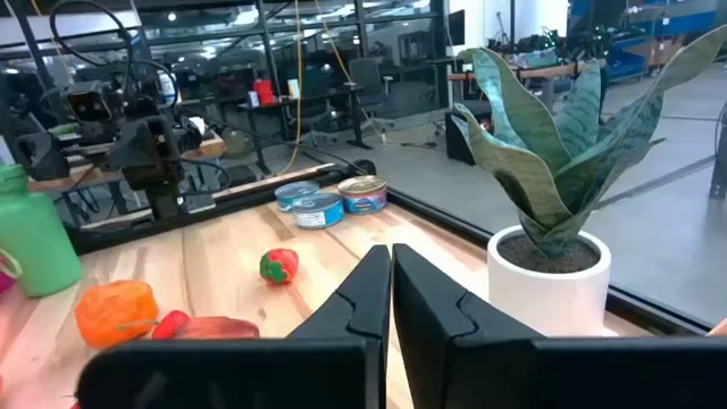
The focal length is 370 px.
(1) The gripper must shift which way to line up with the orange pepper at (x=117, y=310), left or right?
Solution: Left, no doubt.
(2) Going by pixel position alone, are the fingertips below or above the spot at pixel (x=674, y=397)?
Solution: The fingertips appear above the spot at pixel (x=674, y=397) in the shot.
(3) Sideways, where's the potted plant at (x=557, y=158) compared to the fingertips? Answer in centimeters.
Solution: About 12.7 centimeters to the right, I think.
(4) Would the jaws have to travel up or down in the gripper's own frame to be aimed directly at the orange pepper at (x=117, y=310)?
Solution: Go down.
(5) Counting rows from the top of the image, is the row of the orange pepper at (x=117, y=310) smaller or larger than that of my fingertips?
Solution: The row number is larger for the orange pepper at (x=117, y=310).
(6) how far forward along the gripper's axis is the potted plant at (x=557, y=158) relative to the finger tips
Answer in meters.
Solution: The potted plant at (x=557, y=158) is 0.159 meters ahead.
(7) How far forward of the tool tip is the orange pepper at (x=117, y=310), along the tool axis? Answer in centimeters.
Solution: Still 21.0 centimeters.
